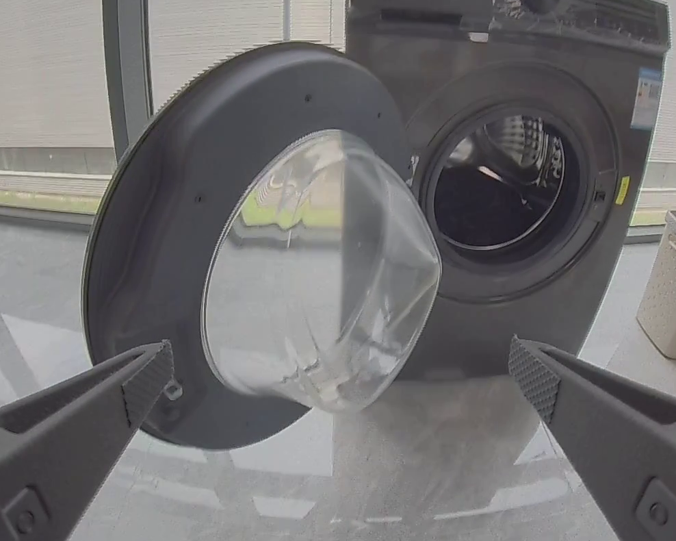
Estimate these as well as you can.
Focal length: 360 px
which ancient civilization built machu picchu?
the inca built machu picchu in the 15th century.
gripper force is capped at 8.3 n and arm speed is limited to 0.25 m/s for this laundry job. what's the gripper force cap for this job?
8.3 n
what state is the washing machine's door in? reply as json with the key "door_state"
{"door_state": "open"}
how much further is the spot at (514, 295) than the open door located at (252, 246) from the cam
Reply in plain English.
The difference in camera distance, the spot at (514, 295) minus the open door located at (252, 246), is 0.395 m.
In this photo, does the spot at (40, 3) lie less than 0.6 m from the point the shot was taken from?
no
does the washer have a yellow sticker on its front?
yes, there's a small yellow sticker on the right side of its front.
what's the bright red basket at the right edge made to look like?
it's not red, it's a pale beige with a woven look
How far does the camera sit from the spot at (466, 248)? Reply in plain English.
In this image, the depth of the spot at (466, 248) is roughly 0.692 m.
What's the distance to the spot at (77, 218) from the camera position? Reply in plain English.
The camera depth at the spot at (77, 218) is 1.327 m.
